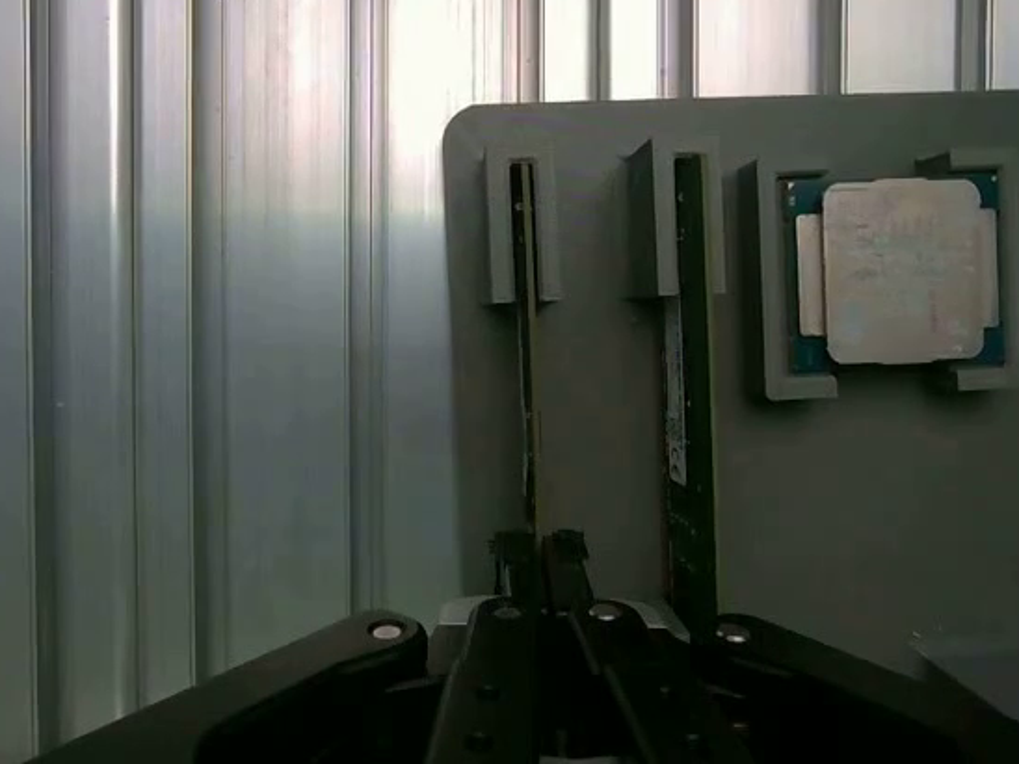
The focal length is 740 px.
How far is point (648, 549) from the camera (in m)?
0.181
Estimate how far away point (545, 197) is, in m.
0.158
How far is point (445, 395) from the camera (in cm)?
18.5
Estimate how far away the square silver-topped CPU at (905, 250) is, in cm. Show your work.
Physical size ≈ 4.3 cm
Edges: (904, 179), (908, 363)
Size in pixels = sqrt((908 - 904)^2 + (363 - 179)^2) = 184 px
Distance from the camera = focal length * physical size / size in pixels = 740 * 4.3 / 184 = 17.3 cm
